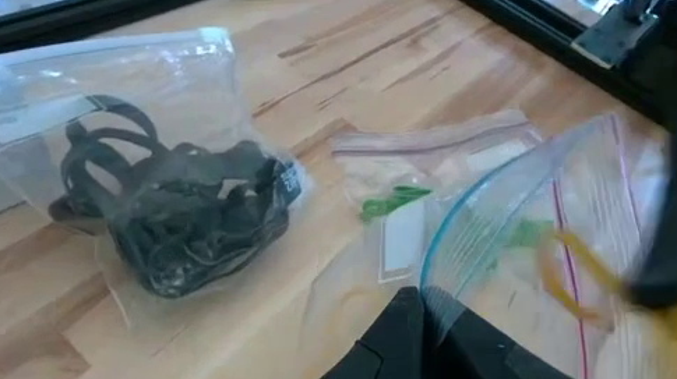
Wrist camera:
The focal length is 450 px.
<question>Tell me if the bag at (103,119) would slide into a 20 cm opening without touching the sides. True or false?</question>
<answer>True</answer>
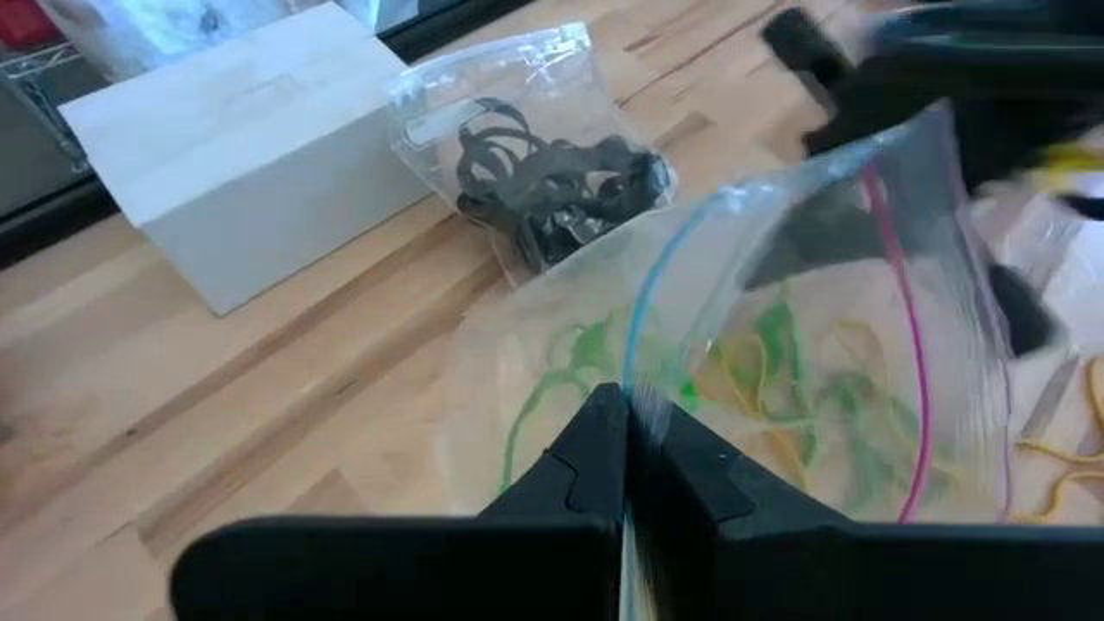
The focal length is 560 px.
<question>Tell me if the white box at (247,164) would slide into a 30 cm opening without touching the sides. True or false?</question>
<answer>True</answer>
